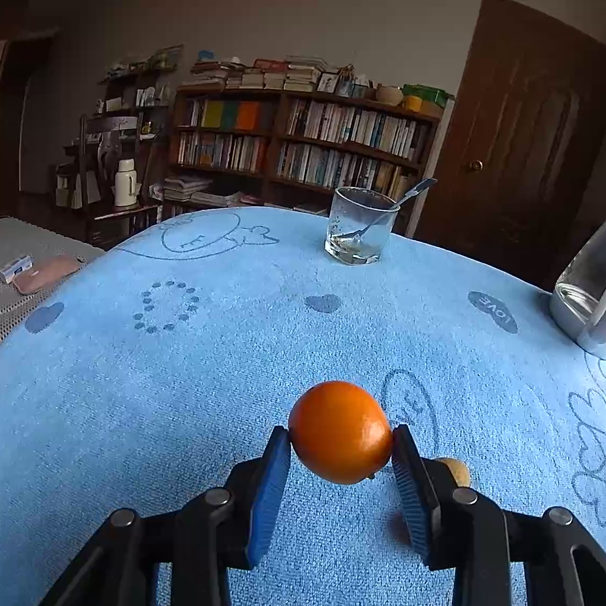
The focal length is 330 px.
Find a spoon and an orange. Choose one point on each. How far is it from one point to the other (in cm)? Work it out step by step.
Spoon: at (428, 182), depth ≈ 28.6 cm
Orange: at (339, 430), depth ≈ 11.0 cm
Difference in the image plane ≈ 21.2 cm
Depth difference = 28.6 - 11.0 = 17.6 cm
Distance = √(difference in the image plane² + depth difference²) = √(21.2² + 17.6²) = 27.6 cm
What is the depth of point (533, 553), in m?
0.06
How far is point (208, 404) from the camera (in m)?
0.17
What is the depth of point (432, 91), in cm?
116.5
